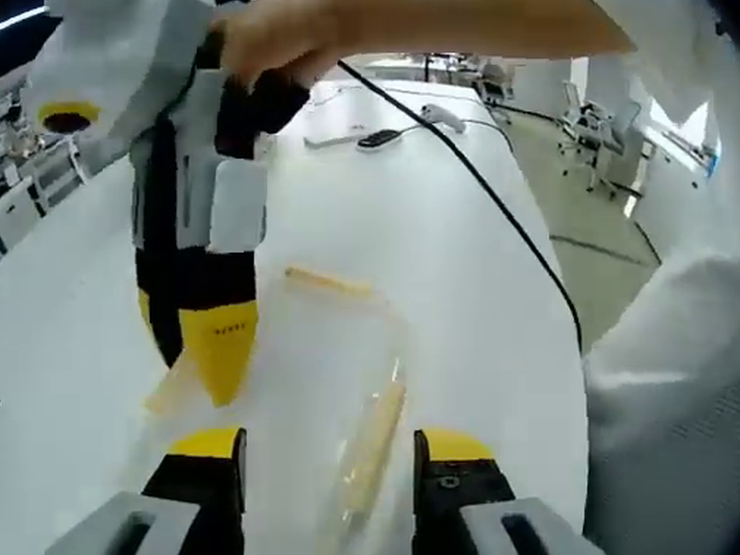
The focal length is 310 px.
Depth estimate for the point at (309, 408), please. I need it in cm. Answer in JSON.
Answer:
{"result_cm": 20.0}
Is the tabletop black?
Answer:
No, the tabletop is white.
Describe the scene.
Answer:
A white table stretches away from the camera, with slim yellowish items in clear wrapping lying on it. A second gripper with yellow tips is on the left, with an arm reaching over it, and a black cable runs along the right. Office chairs stand on the floor in the background.
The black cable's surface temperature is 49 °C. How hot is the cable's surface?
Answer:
49 °C
